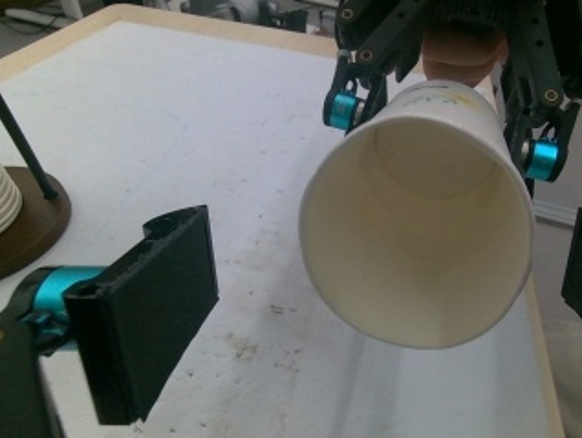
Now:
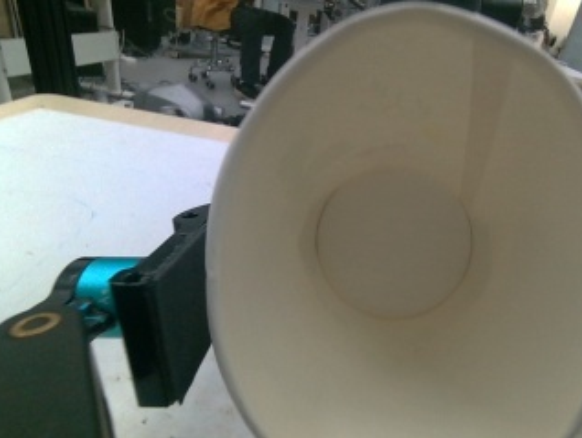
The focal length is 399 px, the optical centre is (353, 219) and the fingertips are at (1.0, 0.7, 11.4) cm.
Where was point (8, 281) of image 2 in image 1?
[133, 183]
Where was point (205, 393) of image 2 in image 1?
[294, 276]
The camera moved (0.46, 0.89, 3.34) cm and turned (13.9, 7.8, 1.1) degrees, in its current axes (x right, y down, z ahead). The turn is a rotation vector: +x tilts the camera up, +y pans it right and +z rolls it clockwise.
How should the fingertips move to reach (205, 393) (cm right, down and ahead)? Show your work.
Same point in image 1: (294, 276)
Lens distortion: small
With the camera's turn undone = (294, 276) rotated by (-13.9, -7.8, -1.1) degrees = (233, 386)
Parallax in x = 233 - 205 = 28 px
Pixels from centre = 233 - 353 = -120 px
Depth = (focal length * move right - pixels from centre * move ahead) / parallax = (399 * 0.46 - (-120) * 3.34) / 28 = (183.54 - (-400.8)) / 28 = 584.34 / 28 = 20.9 cm
Right of the camera = (x - centre x) * depth / focal length = (205 - 353) * 20.9 / 399 = -7.8 cm
Down from the camera = (y - centre y) * depth / focal length = (393 - 219) * 20.9 / 399 = 9.1 cm
From the fingertips = (right, down, depth) - fingertips = (-7.8, 9.1, 20.9) - (1.0, 0.7, 11.4) = (-8.8, 8.4, 9.5) cm
Between the fingers? no
